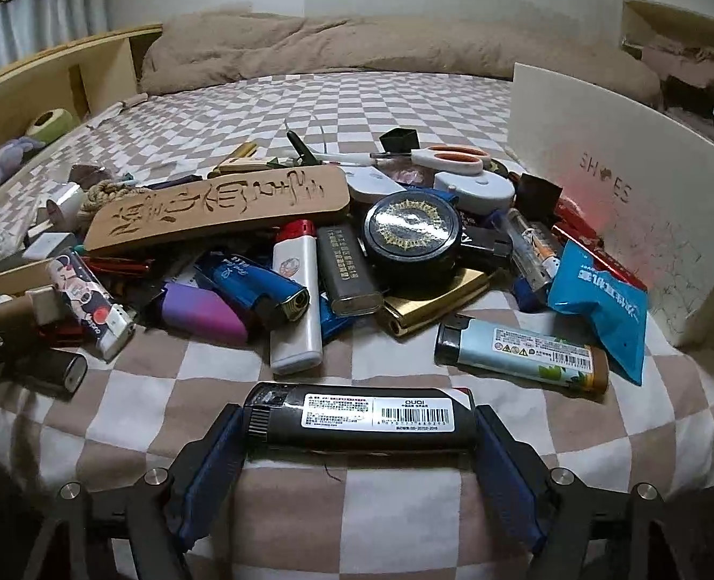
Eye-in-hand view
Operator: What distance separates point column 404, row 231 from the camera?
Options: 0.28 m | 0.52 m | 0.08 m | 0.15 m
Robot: 0.15 m
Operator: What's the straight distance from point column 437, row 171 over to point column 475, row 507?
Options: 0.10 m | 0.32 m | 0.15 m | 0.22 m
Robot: 0.22 m
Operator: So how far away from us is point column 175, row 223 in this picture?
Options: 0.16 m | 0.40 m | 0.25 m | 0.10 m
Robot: 0.16 m
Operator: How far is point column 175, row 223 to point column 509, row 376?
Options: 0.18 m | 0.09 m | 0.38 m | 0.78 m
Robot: 0.18 m
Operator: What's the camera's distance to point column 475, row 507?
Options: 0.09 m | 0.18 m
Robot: 0.09 m
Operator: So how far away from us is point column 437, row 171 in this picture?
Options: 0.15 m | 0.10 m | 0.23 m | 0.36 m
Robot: 0.23 m
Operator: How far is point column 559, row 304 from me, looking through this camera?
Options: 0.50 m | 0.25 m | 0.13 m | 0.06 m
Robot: 0.13 m
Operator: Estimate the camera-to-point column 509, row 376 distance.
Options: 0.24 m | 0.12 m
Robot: 0.12 m
